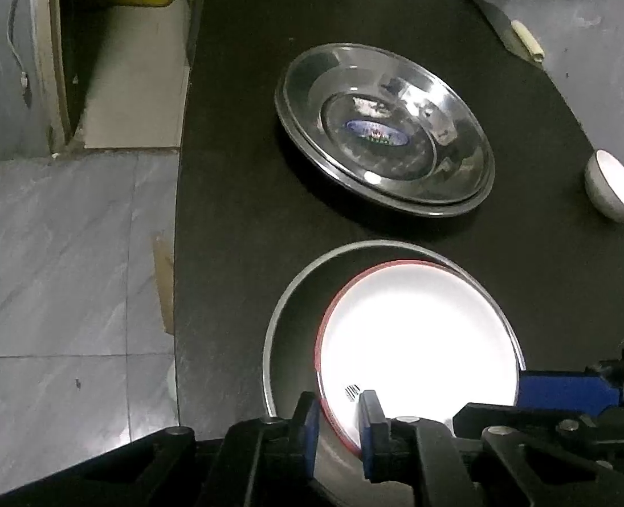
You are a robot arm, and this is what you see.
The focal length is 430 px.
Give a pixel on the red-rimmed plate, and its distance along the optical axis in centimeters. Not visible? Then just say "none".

(417, 343), 17.1 centimetres

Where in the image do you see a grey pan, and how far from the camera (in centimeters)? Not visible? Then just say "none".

(298, 306), 17.3 centimetres

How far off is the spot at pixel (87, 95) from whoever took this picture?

116.2 centimetres

